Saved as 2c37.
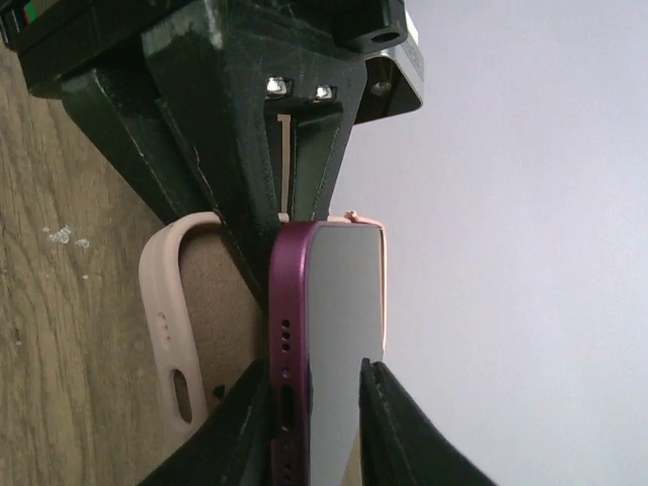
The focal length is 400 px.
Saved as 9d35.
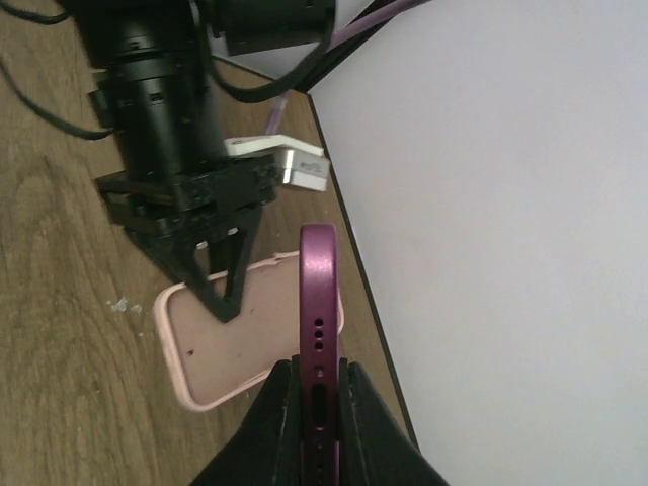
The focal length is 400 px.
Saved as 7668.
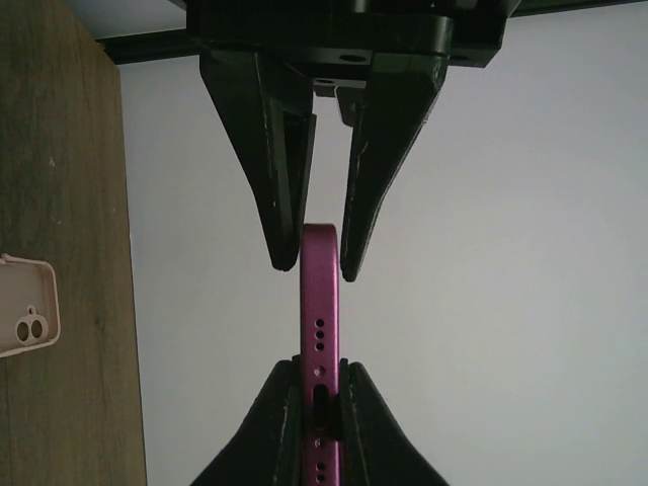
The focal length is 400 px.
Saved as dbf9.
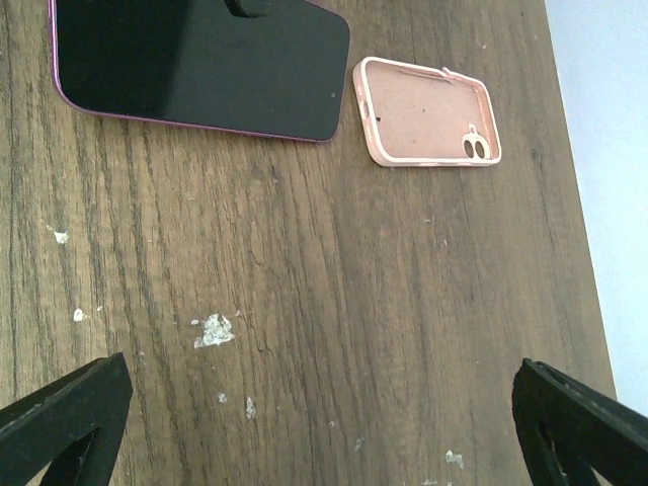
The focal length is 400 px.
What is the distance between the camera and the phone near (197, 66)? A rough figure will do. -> 18 cm
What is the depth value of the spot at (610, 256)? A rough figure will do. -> 47 cm
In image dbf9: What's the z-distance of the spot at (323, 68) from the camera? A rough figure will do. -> 23 cm
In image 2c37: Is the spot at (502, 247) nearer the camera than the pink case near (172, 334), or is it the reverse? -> the pink case near (172, 334)
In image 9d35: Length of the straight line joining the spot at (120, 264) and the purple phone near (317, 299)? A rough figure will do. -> 35 cm
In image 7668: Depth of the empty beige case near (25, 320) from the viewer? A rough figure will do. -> 34 cm
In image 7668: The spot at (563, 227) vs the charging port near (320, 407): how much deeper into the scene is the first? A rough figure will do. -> 52 cm
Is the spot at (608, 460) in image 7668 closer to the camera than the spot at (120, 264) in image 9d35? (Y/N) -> N
